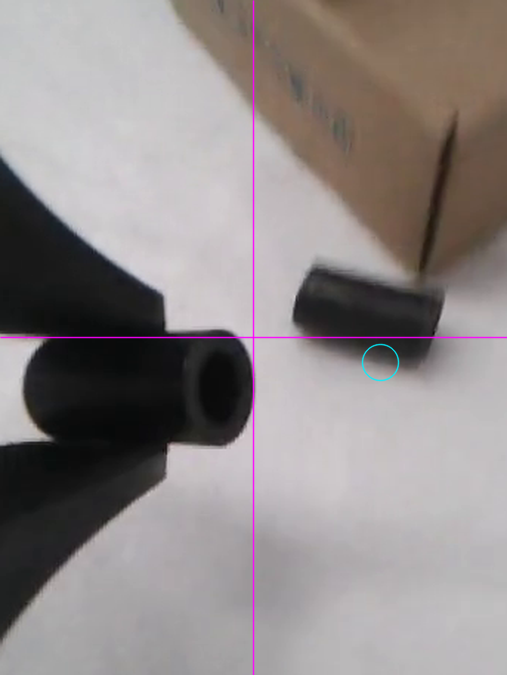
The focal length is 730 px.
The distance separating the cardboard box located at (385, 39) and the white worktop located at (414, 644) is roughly 0.194 m.
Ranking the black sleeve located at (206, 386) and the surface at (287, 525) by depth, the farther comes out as the surface at (287, 525).
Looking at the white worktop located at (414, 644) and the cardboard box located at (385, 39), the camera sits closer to the white worktop.
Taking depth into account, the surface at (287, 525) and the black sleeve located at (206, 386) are 0.070 m apart.
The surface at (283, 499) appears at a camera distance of 0.176 m.
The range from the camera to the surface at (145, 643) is 0.165 m.
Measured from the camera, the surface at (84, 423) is 0.112 m away.
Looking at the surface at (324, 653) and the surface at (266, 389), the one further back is the surface at (266, 389).
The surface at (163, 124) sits 0.248 m from the camera.
